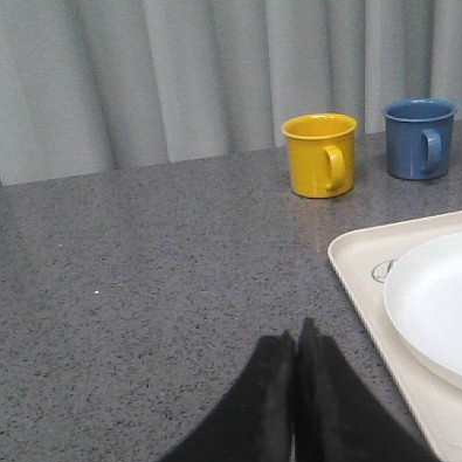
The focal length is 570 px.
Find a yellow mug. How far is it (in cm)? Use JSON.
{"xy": [319, 150], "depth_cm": 56.8}
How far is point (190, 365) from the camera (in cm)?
37.9
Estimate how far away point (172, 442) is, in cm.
33.0
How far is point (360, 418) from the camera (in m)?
0.085
